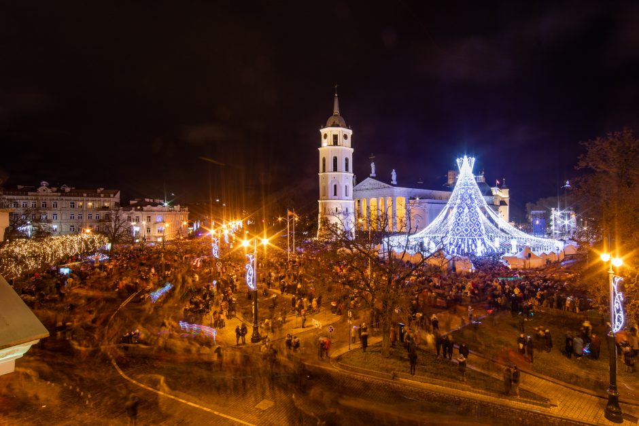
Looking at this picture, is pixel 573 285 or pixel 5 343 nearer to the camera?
pixel 5 343

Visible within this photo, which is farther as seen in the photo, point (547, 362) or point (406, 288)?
point (406, 288)

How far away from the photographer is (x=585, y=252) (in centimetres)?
2186

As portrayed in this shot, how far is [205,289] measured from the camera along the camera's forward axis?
2209 cm

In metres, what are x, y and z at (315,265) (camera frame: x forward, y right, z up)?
(24.23, -0.24, -3.40)

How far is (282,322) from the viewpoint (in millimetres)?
17391

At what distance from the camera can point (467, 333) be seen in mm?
15578

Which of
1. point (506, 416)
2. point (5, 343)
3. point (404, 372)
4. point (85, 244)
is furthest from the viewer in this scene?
point (85, 244)

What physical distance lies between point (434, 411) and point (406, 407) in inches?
26.9

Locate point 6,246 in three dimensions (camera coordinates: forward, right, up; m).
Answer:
(26.55, -22.31, -2.42)

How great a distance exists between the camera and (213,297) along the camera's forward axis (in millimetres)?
20875

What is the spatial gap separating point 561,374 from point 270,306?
13.8m

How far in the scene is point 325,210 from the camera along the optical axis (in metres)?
57.1

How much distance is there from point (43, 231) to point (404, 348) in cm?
5294

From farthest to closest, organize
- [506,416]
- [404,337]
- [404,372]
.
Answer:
[404,337]
[404,372]
[506,416]

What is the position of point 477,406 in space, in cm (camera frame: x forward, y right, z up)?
(965, 409, -502)

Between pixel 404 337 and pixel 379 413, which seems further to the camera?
pixel 404 337

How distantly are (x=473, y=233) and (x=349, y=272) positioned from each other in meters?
19.0

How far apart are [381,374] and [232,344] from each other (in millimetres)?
6314

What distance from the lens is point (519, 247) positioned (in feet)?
120

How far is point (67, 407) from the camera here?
9.58 meters

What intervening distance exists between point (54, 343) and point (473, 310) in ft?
60.1

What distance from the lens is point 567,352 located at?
1306 cm
